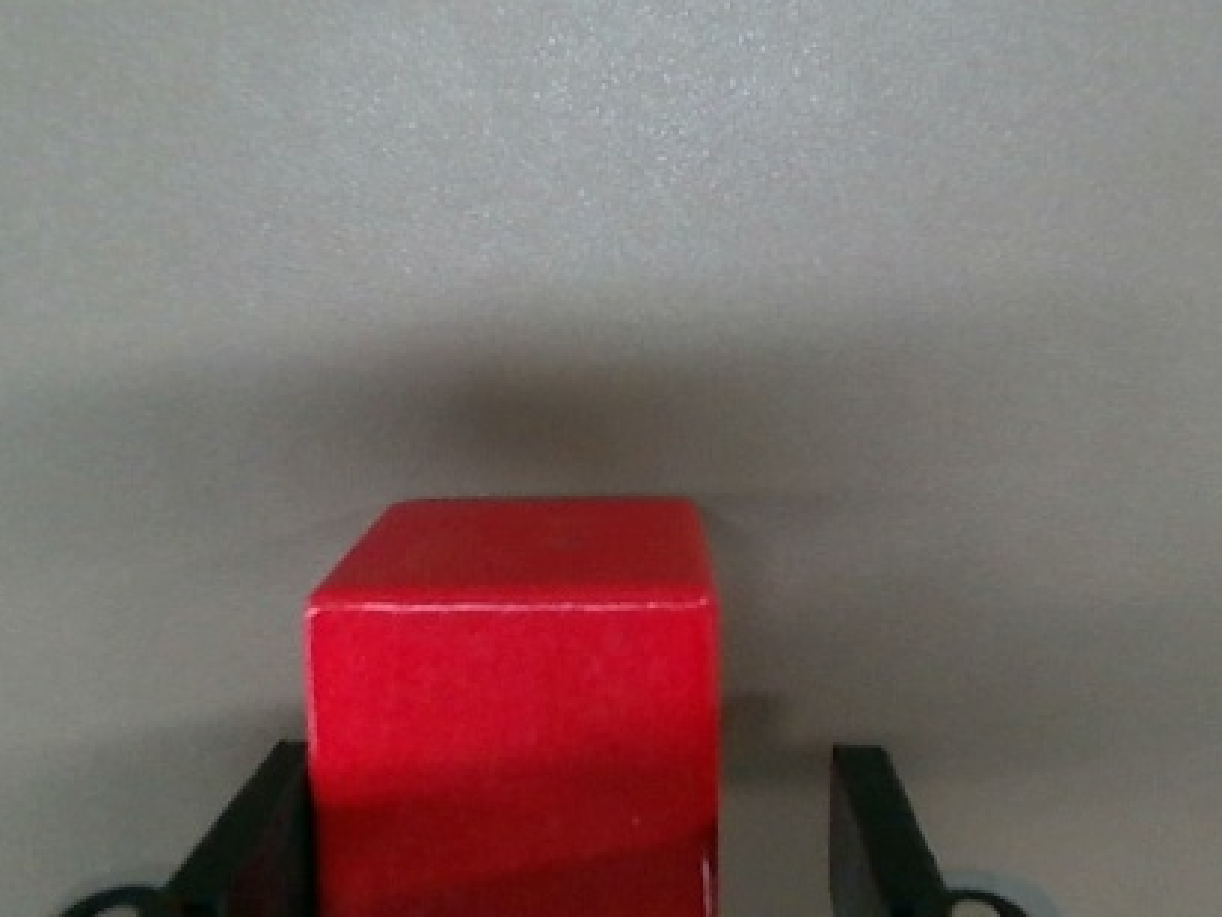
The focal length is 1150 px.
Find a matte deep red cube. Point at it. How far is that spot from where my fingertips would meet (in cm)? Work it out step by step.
Where the fingertips would meet: pixel (580, 795), depth ~ 16.4 cm
Matte deep red cube: pixel (508, 651), depth ~ 13.1 cm
Forward = object depth - fingertip depth = 13.1 - 16.4 = -3.3 cm
Right of the fingertips ~ -0.6 cm
Down from the fingertips ~ -2.9 cm
Distance = sqrt(forward**2 + right**2 + down**2) = sqrt((-3.3)**2 + (-0.6)**2 + (-2.9)**2) = 4.4 cm
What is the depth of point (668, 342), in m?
0.176
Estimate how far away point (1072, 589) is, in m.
0.183
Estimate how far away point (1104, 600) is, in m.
0.184
